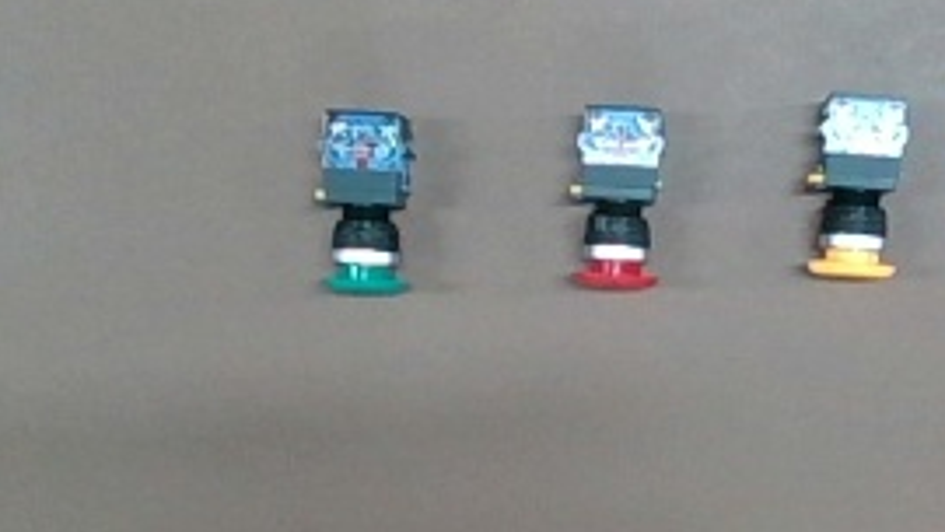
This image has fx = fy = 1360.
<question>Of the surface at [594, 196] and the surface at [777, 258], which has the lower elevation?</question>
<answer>the surface at [777, 258]</answer>
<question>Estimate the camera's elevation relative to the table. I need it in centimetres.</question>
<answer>62.4 centimeters</answer>
